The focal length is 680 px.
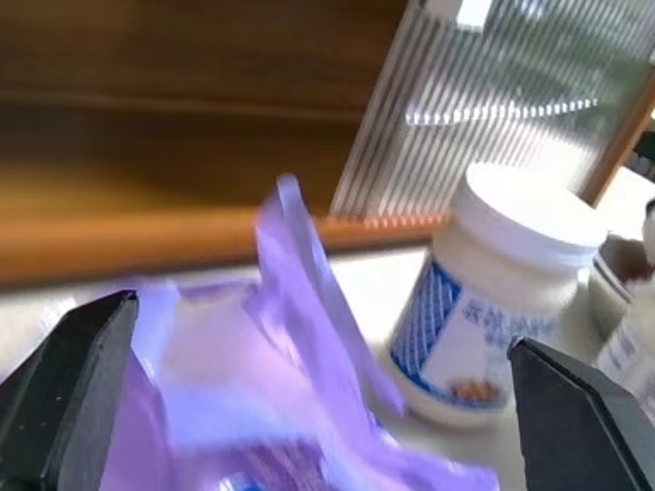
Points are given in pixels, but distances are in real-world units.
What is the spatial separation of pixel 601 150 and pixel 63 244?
36.3 cm

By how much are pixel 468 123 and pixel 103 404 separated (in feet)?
1.00

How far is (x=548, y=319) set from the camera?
0.25 meters

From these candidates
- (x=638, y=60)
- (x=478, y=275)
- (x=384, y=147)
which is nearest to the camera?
(x=478, y=275)

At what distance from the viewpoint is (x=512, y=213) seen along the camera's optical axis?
0.24 m

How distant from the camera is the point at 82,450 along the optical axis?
0.08m

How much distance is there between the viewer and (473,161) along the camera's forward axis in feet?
1.28

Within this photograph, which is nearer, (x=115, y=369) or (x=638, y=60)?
(x=115, y=369)

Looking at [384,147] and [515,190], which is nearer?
[515,190]

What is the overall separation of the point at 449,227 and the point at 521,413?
0.15 metres

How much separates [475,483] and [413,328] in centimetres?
10.7

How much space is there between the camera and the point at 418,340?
276 mm

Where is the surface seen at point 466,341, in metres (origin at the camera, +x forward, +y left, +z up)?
(0.260, -0.053, -0.037)

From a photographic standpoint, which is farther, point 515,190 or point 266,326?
point 515,190

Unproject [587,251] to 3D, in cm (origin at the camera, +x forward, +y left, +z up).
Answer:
(23.9, -9.0, -0.2)

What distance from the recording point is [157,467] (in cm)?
14.8

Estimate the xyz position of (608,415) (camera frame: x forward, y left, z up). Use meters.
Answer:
(0.088, -0.036, -0.022)

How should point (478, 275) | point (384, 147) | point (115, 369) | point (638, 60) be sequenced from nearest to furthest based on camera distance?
1. point (115, 369)
2. point (478, 275)
3. point (384, 147)
4. point (638, 60)

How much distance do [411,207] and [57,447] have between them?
0.32 meters

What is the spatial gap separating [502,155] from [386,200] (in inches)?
3.52

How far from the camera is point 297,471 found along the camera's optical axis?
0.516ft

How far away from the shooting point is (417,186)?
37.2 centimetres

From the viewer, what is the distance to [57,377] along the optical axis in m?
0.08
